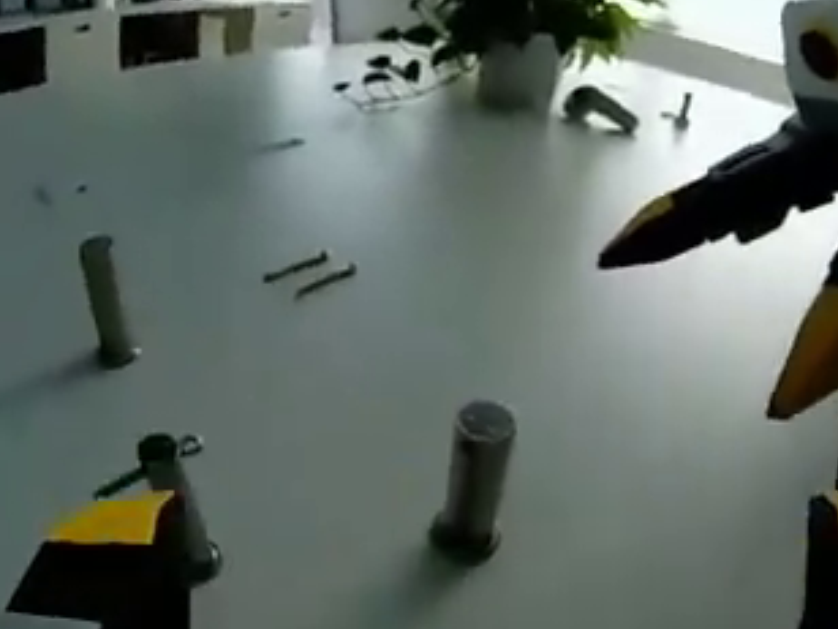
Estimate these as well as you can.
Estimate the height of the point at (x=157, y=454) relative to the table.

Approximately 6.4 cm.

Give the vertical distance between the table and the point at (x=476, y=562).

Approximately 0.0 cm.

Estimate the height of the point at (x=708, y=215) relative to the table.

Approximately 10.3 cm.

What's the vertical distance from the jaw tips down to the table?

Approximately 8.8 cm.

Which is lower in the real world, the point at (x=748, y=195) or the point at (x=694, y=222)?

The point at (x=694, y=222).

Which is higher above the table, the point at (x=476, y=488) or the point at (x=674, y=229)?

The point at (x=674, y=229).

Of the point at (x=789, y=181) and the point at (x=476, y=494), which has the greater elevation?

The point at (x=789, y=181).

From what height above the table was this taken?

Approximately 19.0 cm.

